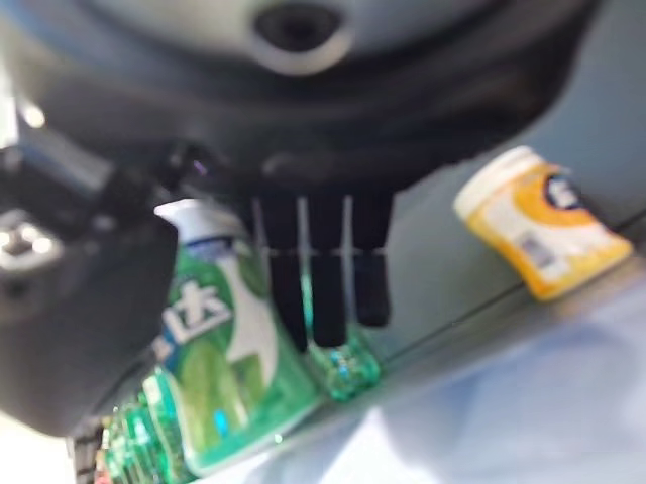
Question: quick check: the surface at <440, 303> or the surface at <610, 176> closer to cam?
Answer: The surface at <610, 176>.

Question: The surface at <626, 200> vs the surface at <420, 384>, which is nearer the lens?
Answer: The surface at <420, 384>.

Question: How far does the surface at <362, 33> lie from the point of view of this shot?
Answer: Approximately 4.2 cm.

